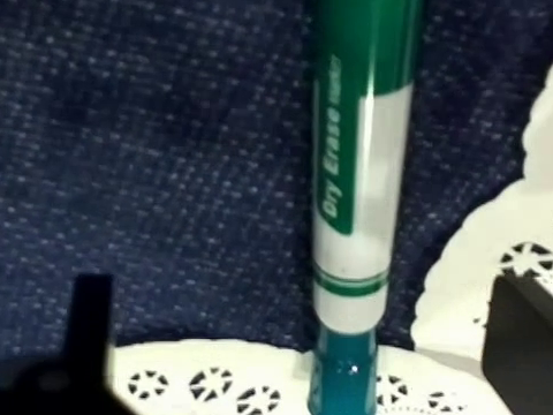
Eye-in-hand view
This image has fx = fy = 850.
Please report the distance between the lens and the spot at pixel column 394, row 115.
around 16.9cm
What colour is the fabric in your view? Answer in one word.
Blue
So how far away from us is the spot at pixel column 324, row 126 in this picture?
around 17.2cm
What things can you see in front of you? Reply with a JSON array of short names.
["dry erase marker", "dark blue fabric", "white lacy doilies", "black gripper fingers"]
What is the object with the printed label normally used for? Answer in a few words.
Writing on whiteboards
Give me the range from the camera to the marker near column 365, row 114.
around 16.7cm
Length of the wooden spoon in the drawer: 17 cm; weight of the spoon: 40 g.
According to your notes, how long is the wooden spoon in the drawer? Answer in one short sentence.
The wooden spoon is 17 cm long.
